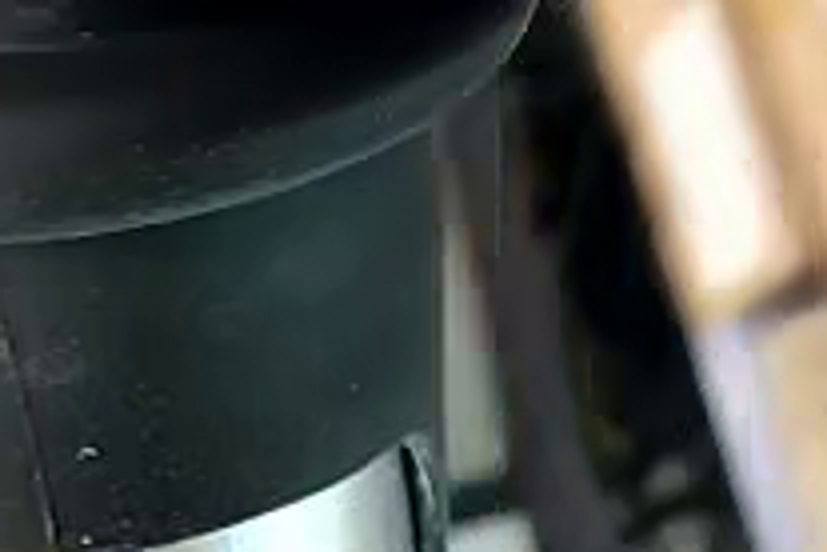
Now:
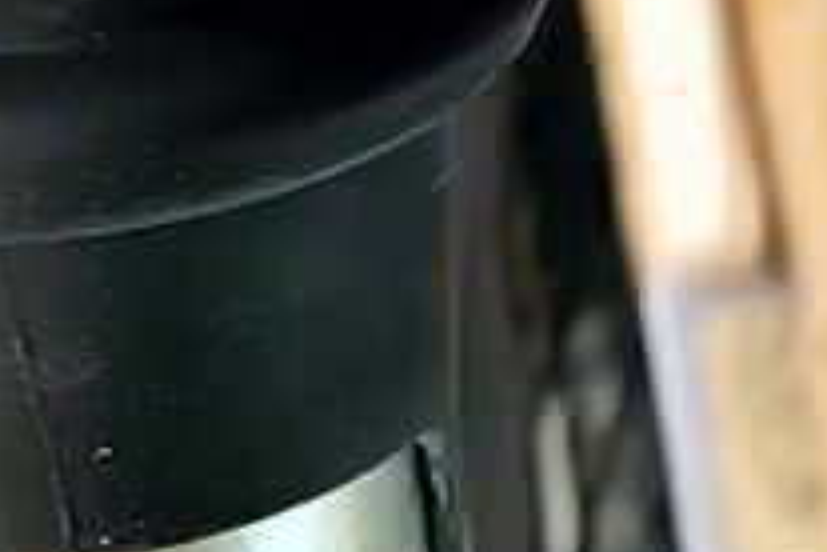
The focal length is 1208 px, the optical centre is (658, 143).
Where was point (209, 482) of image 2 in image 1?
on the gripper
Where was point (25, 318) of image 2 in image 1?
on the gripper
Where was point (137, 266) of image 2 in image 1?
on the gripper
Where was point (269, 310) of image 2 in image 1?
on the gripper
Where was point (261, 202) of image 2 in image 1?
on the gripper
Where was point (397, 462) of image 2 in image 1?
on the gripper
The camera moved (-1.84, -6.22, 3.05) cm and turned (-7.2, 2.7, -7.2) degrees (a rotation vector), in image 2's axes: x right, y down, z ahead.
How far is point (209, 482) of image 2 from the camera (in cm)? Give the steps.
Same point in image 1: it moves with the camera, so can't triangulate
Depth by eye ≈ 7.1 cm
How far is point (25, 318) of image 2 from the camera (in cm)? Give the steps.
Same point in image 1: it moves with the camera, so can't triangulate
Depth by eye ≈ 6.3 cm
